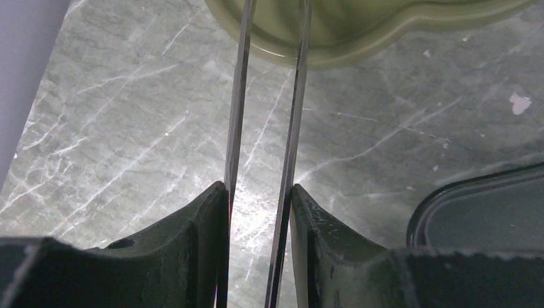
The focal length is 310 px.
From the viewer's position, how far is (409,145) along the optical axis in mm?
205

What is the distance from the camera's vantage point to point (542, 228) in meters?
0.193

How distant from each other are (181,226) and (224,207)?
5.3 cm

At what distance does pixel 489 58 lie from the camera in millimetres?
189

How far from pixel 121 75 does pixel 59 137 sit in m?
0.082

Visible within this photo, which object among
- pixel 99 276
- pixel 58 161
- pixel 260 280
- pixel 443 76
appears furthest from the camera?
pixel 58 161

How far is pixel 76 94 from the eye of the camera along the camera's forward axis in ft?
0.831

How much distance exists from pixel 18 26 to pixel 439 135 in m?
0.327

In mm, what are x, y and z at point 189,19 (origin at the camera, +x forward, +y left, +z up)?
(226, 61, 100)

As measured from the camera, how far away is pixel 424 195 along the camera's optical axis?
0.678 feet

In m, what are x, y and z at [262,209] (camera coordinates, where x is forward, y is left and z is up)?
(0.231, 0.007, -0.042)

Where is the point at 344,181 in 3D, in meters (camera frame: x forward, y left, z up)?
(0.216, -0.051, -0.019)

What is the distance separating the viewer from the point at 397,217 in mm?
212

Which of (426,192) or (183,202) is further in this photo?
(183,202)

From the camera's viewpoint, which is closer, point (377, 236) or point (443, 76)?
point (443, 76)

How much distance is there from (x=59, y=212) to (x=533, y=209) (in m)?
0.366

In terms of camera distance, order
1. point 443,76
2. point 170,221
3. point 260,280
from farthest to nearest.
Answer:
point 260,280
point 443,76
point 170,221

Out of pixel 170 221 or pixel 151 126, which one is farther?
pixel 151 126

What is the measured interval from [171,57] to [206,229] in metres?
0.171

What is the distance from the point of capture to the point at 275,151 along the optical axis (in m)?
0.224

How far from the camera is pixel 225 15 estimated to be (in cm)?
20.9

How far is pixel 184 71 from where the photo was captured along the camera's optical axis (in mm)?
231

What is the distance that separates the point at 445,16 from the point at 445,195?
110mm
